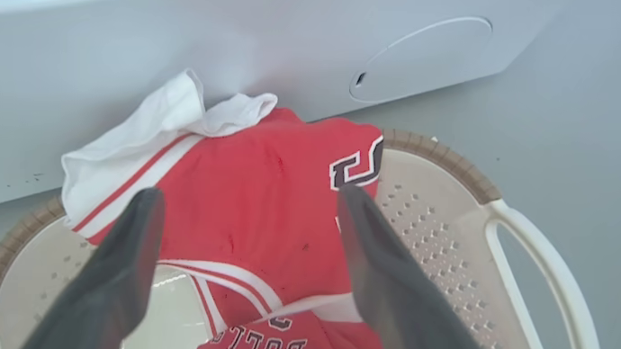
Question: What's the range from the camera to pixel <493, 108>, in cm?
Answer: 47.4 cm

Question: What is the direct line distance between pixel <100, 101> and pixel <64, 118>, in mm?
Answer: 29 mm

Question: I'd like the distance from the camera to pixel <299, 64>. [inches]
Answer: 12.2 in

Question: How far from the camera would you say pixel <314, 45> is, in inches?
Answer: 11.6 in

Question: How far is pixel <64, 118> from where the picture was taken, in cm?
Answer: 27.6 cm

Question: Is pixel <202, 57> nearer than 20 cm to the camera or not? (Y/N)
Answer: N

